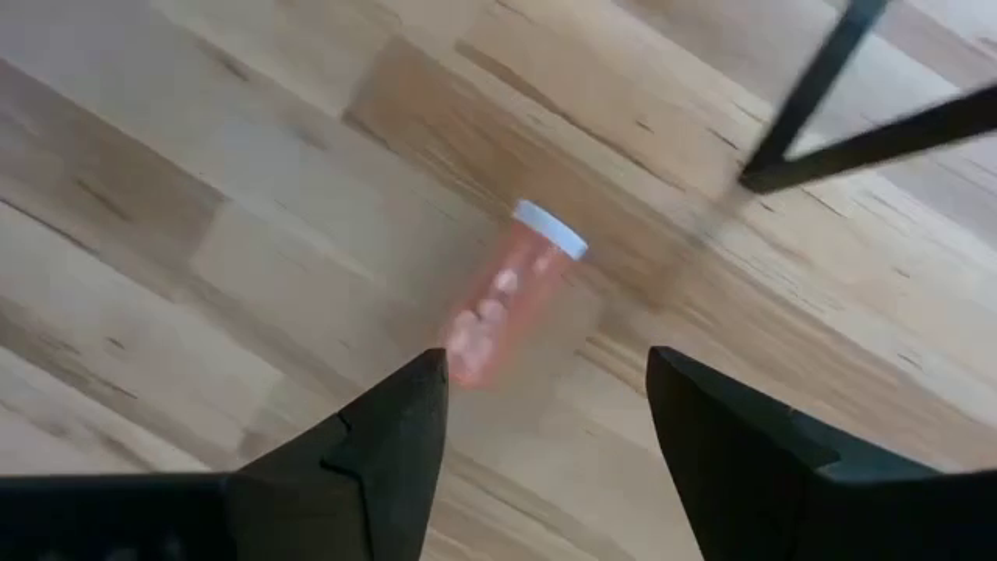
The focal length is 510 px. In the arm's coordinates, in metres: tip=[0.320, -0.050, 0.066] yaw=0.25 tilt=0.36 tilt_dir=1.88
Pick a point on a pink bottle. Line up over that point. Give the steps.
Pink bottle: pixel (507, 296)
Where the gripper would land: (542, 330)
Error right in the picture ~ -0.013 m
Error up in the picture ~ 0.013 m
Picture right, in the arm's axes = (cos(yaw), sin(yaw)) = (cos(0.25), sin(0.25)) = (0.969, 0.247)
Picture up, in the arm's axes = (-sin(yaw), cos(yaw)) = (-0.247, 0.969)
Move = error right * picture right + error up * picture up = -0.013 * (0.969, 0.247) + 0.013 * (-0.247, 0.969) = (-0.016, 0.009) m
New position = tip + move = (0.320, -0.050) + (-0.016, 0.009) = (0.304, -0.041) m
Distance to move = sqrt((-0.016)**2 + 0.009**2) = 0.018 m
Lined up before the move (within 0.02 m)? 0.018 < 0.02, so yes
